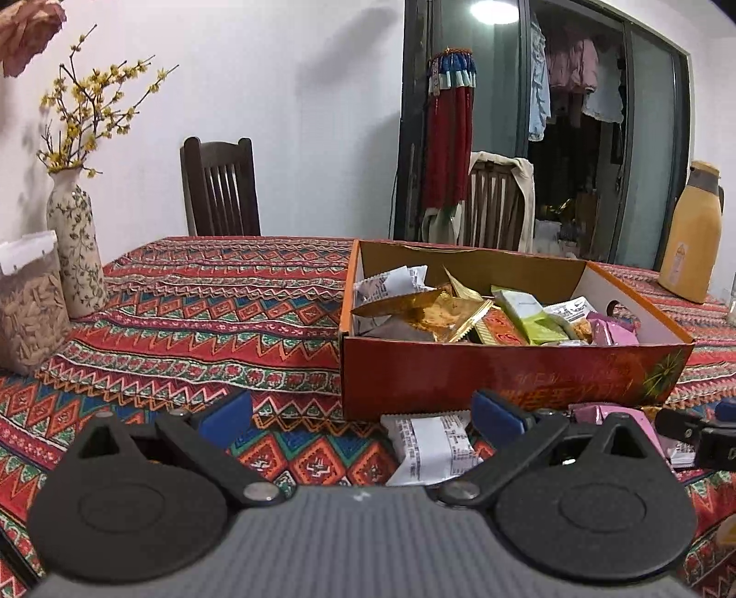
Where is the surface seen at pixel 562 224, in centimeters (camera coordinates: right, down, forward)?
(228.5, -95.1, 340.4)

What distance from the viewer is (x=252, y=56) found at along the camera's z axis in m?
0.976

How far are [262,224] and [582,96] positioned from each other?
294.2 centimetres

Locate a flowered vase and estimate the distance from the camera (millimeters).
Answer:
[76, 249], 310 millimeters

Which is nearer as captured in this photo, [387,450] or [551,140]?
[387,450]

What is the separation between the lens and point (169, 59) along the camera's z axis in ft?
1.770

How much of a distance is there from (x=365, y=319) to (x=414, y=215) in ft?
5.415

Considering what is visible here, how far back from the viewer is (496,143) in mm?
1835

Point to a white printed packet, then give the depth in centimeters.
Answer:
(435, 446), 17.8 centimeters

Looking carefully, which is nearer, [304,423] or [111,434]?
[111,434]

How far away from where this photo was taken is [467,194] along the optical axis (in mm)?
1503

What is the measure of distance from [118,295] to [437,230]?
4.737 ft

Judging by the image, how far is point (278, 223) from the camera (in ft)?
5.293

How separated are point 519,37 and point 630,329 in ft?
7.320

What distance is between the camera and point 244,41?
2.881ft

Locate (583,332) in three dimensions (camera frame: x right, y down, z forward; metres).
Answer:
(0.223, 0.026, 0.297)

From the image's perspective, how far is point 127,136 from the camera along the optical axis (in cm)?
49.3

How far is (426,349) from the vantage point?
0.203 metres

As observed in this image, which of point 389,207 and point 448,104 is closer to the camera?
point 448,104
